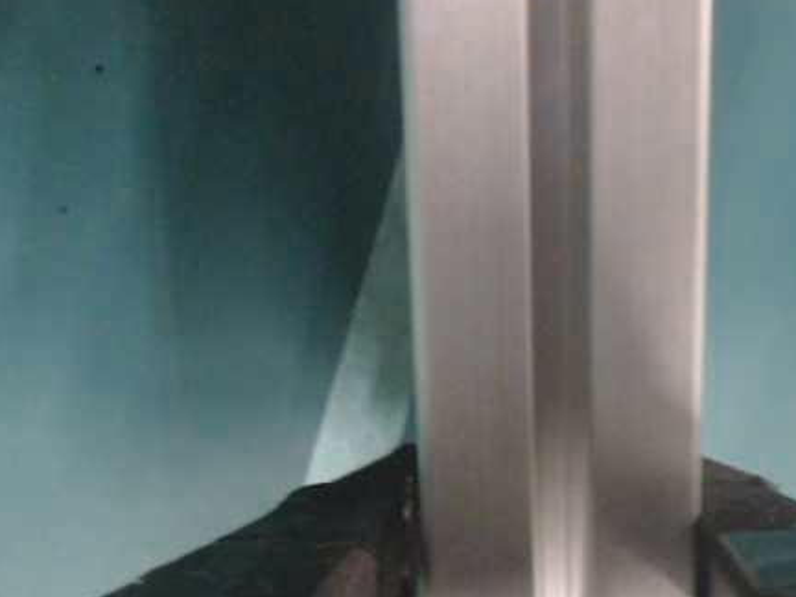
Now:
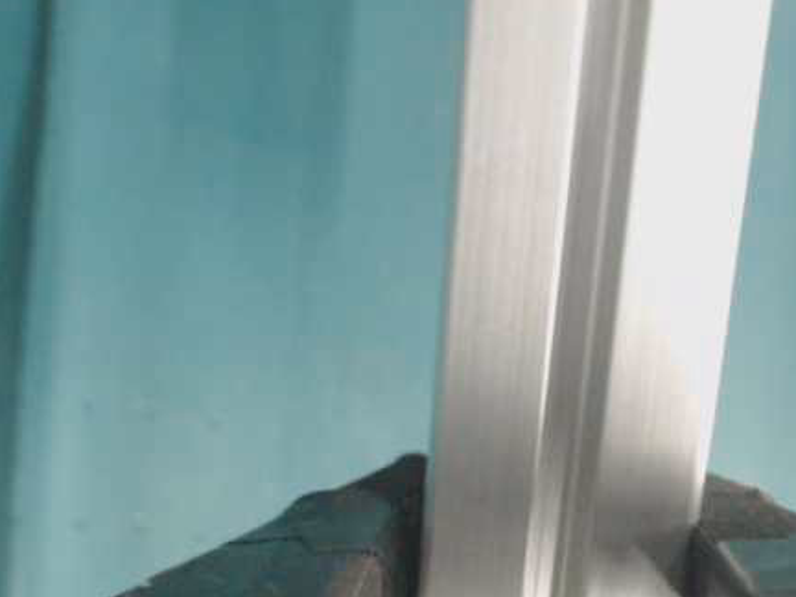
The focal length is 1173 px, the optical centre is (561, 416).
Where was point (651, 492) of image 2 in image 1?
moved
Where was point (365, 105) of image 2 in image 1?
out of view
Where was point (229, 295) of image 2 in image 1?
out of view
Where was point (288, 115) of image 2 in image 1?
out of view
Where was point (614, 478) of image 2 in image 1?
moved
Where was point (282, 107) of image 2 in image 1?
out of view
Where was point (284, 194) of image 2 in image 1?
out of view
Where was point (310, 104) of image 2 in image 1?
out of view
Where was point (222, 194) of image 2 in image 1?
out of view
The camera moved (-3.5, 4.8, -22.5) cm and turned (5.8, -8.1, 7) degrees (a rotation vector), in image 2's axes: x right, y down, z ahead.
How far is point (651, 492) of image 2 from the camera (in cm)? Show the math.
Match in image 1: it moved, so can't triangulate
Depth ≈ 12.5 cm
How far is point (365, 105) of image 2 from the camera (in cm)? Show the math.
Match in image 1: out of view, so can't triangulate
Depth ≈ 36.4 cm
